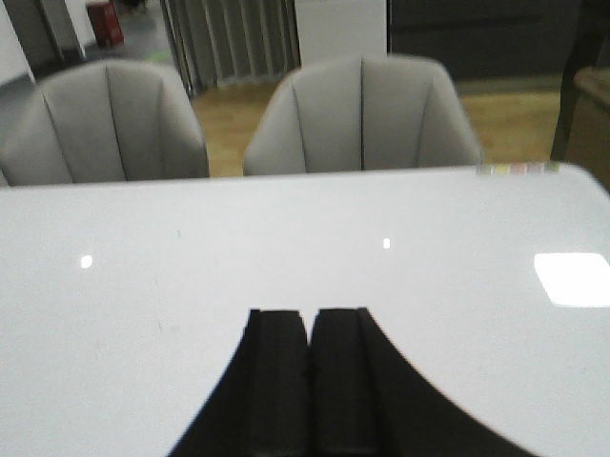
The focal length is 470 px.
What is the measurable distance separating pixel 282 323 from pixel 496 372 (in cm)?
44.6

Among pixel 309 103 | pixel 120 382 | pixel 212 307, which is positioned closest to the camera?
pixel 120 382

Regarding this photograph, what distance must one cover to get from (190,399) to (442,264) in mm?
355

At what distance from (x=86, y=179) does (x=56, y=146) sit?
0.102 meters

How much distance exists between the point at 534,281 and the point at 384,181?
31.0 cm

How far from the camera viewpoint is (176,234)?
2.434 ft

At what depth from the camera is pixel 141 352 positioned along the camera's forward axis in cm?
54.7

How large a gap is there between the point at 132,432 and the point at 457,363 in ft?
1.096

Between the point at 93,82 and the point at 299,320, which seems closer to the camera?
the point at 299,320

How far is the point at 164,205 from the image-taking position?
0.822m

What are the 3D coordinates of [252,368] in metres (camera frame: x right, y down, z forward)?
(-0.009, 0.029, 0.089)

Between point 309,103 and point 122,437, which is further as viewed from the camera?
point 309,103

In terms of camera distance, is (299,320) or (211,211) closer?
(299,320)

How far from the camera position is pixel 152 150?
3.810ft

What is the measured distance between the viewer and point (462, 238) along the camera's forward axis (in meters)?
0.664

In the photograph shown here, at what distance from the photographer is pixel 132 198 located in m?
0.853

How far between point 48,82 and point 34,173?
0.221 metres

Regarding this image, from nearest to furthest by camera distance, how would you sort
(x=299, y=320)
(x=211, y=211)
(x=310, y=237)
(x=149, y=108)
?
(x=299, y=320) → (x=310, y=237) → (x=211, y=211) → (x=149, y=108)

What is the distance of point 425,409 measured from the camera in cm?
7.4

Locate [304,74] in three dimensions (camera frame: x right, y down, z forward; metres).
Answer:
(0.006, -0.297, 0.979)

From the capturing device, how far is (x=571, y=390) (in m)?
0.456

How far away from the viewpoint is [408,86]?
932 millimetres

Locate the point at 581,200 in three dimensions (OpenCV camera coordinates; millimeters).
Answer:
(422, -26, 713)
